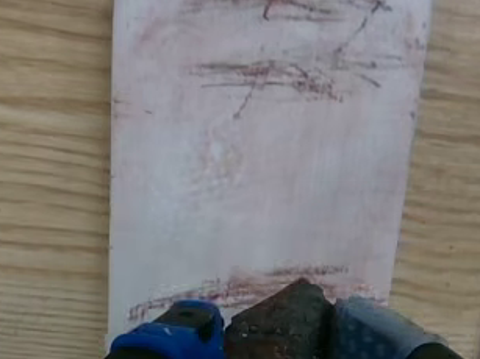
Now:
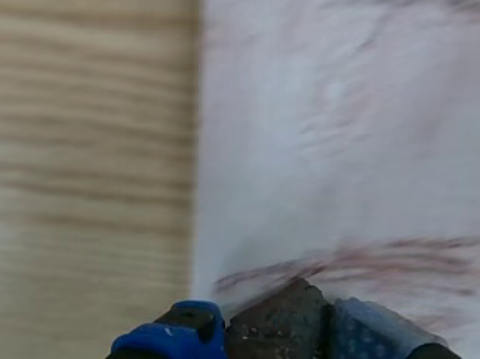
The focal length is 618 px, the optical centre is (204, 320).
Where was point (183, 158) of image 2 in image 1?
[102, 212]
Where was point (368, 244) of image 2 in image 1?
[253, 274]
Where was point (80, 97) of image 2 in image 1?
[15, 163]
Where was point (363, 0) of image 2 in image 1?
[231, 84]
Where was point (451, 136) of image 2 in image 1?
[308, 184]
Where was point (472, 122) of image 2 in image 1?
[323, 173]
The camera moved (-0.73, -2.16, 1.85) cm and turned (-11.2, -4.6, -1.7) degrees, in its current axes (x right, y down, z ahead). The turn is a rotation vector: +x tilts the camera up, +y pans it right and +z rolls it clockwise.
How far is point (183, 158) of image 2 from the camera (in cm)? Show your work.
In image 1: (102, 212)
Lens distortion: small
Corrected for the turn = (102, 212) rotated by (11.2, 4.6, 1.7) degrees = (154, 81)
Disparity in y = 81 - 158 = -77 px
Pixels from centre = 81 - 320 = -239 px
Depth = (focal length × move down - pixels from centre × move ahead) / disparity = (618 × (-2.16) - (-239) × 1.85) / (-77) = (-1334.88 - (-442.15)) / (-77) = -892.73 / (-77) = 11.6 cm
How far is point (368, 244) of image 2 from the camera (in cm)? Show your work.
In image 1: (253, 274)
Lens distortion: small
Corrected for the turn = (253, 274) rotated by (11.2, 4.6, 1.7) degrees = (309, 150)
Disparity in y = 150 - 244 = -94 px
Pixels from centre = 150 - 320 = -170 px
Depth = (focal length × move down - pixels from centre × move ahead) / disparity = (618 × (-2.16) - (-170) × 1.85) / (-94) = (-1334.88 - (-314.5)) / (-94) = -1020.38 / (-94) = 10.9 cm
